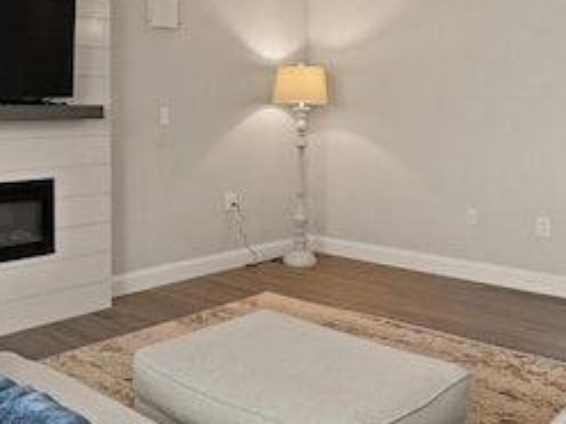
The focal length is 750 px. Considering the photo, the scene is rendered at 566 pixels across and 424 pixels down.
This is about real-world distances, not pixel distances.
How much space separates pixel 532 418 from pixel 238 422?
1.47 metres

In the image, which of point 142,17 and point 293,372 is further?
point 142,17

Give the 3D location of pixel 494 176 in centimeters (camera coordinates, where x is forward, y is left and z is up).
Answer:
(536, -144, 27)

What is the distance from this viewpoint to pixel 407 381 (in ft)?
7.55

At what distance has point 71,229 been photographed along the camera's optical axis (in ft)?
14.3

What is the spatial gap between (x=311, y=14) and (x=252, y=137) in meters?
1.25

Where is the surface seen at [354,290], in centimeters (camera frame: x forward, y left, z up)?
(514, -46, -50)

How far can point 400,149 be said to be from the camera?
5803mm

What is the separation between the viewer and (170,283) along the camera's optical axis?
5.19m

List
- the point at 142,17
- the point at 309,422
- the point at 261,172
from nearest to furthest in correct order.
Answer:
the point at 309,422 < the point at 142,17 < the point at 261,172

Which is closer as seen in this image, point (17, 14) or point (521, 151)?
point (17, 14)

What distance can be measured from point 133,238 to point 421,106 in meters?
2.33

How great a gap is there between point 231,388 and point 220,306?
7.90 feet

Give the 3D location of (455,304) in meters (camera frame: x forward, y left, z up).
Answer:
(4.84, -1.03, -0.54)

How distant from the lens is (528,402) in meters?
3.28

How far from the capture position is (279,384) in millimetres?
2257

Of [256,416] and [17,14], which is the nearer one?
[256,416]

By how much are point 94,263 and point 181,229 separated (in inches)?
36.6

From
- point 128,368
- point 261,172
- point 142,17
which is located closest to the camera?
point 128,368

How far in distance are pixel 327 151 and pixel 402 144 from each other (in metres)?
0.73

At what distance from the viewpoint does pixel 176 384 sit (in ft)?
7.61

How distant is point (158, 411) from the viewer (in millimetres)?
2434

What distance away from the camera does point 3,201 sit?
158 inches
